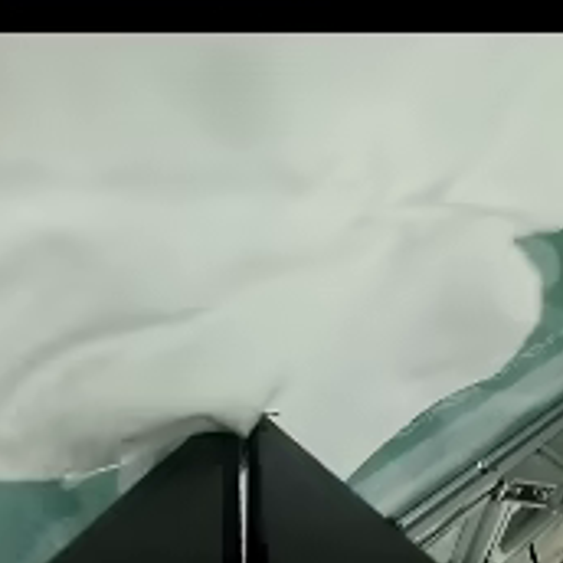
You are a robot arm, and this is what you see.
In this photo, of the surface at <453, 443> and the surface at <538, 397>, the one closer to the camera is the surface at <453, 443>.
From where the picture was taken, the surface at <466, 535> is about 504mm away.
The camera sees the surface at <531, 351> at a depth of 415mm.
